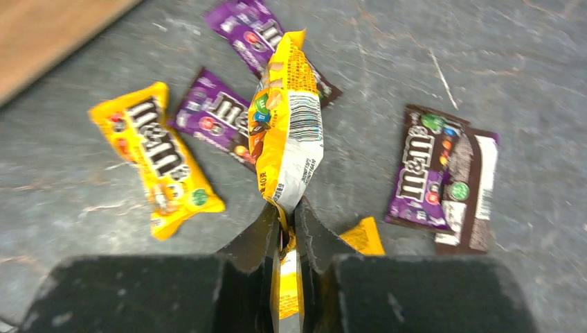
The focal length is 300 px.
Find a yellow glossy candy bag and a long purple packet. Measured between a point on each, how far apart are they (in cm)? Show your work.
Yellow glossy candy bag: pixel (129, 118), depth ≈ 25.0 cm
Long purple packet: pixel (210, 116), depth ≈ 26.4 cm
Offset in the image plane ≈ 6.6 cm
Depth offset = 26.4 − 25.0 = 1.4 cm
Distance = √(offset in the image plane² + depth offset²) = √(6.6² + 1.4²) = 6.7 cm
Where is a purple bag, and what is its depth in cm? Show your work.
Pixel: (435, 128)
Opposite edges: (418, 228), (439, 111)
Size in the image = √((439 − 418)² + (228 − 111)²) = 119 px
Real size ≈ 11.4 cm
Distance = focal length × real size ÷ size in the image = 300 × 11.4 ÷ 119 = 28.7 cm
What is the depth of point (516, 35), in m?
0.331
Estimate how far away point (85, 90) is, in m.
0.268
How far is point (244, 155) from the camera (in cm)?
26.5
